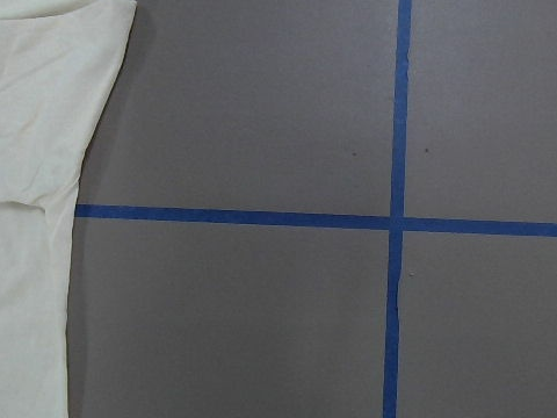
Q: I want to know how far pixel (237, 60) is from pixel (291, 84). [inches] Use a full sentence.
A: From pixel (237, 60) to pixel (291, 84) it is 2in.
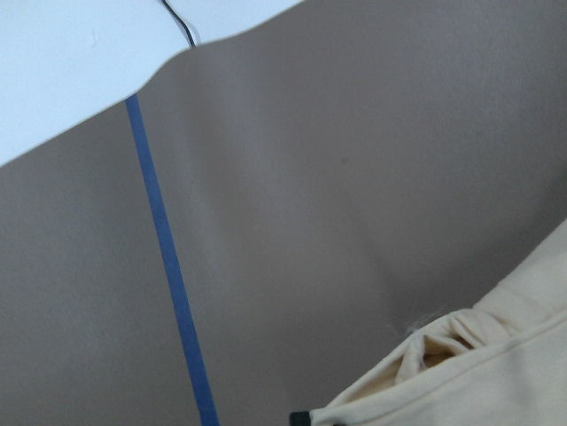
Q: I want to know how far pixel (87, 130) is from pixel (219, 343). [inches] Use a full sentence.
A: From pixel (87, 130) to pixel (219, 343) it is 8in.
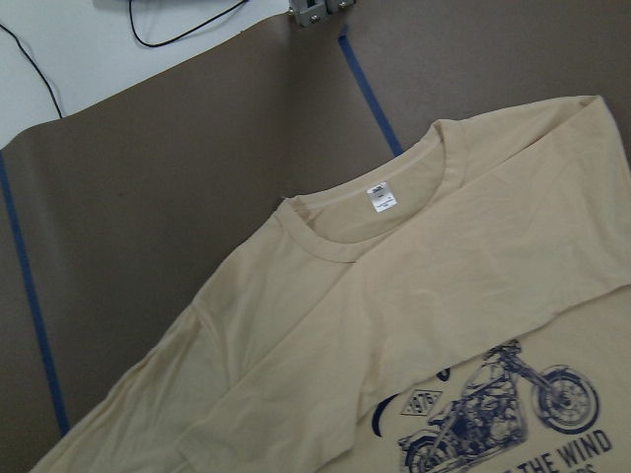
Q: I want to know how far pixel (538, 299) is from pixel (179, 60). [inches] Use a full sentence.
A: From pixel (538, 299) to pixel (179, 60) it is 21in.
